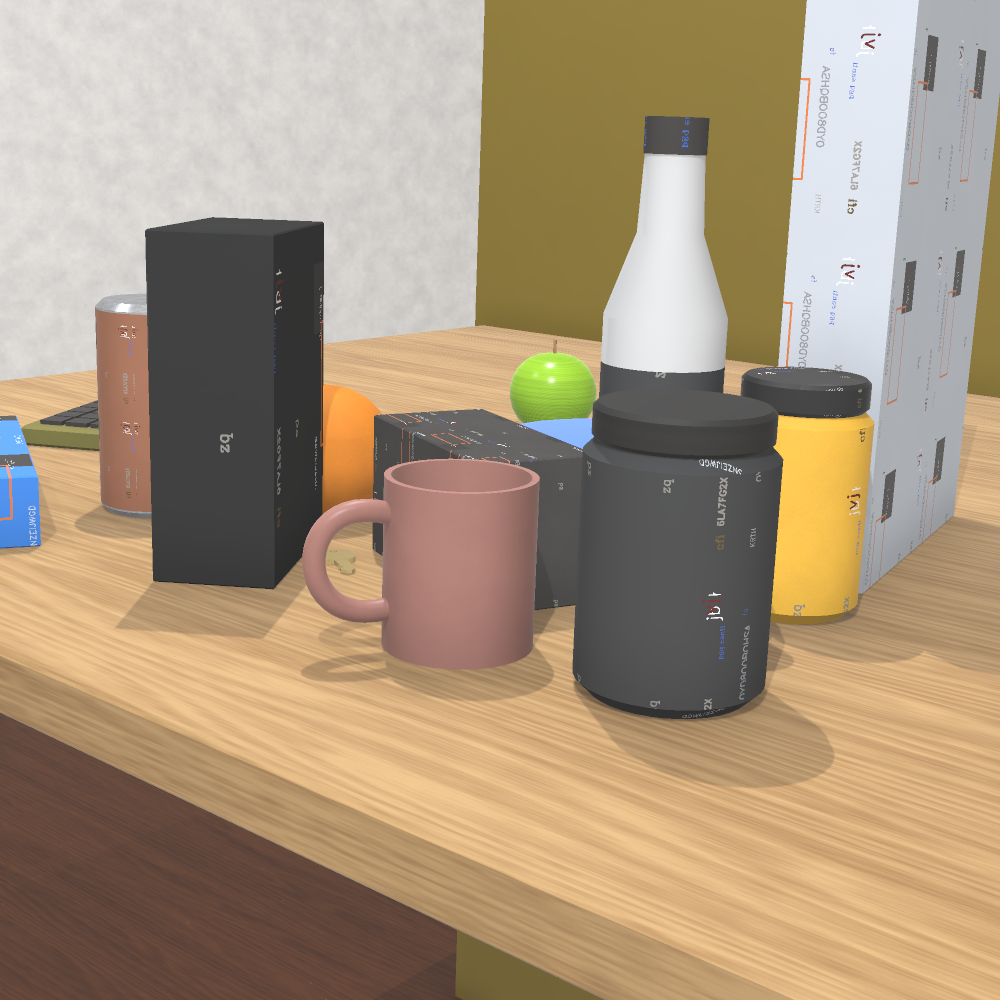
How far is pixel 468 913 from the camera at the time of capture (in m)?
0.481

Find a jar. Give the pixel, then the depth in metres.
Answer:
(676,551), 0.569 metres

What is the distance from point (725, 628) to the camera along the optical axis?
57.9 cm

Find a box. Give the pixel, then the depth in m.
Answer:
(234, 397), 0.716 m

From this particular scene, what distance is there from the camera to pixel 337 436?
0.835 m

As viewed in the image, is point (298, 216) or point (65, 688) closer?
point (65, 688)

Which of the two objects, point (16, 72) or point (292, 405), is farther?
point (16, 72)

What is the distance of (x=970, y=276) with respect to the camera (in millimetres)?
872

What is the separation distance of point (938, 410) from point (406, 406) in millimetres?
502

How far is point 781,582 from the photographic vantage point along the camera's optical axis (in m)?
0.703

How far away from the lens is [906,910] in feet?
1.475

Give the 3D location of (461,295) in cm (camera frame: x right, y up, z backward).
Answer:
(-12.6, 67.0, -493.1)

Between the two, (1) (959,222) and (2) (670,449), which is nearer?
(2) (670,449)

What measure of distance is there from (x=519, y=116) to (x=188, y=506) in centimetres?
105.2

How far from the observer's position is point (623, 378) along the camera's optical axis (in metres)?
0.711

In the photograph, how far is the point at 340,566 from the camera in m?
0.773

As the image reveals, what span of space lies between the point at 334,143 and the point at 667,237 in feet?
13.096

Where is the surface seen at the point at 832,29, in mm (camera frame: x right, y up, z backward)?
(158, 224, -715)

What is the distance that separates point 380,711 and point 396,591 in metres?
0.069
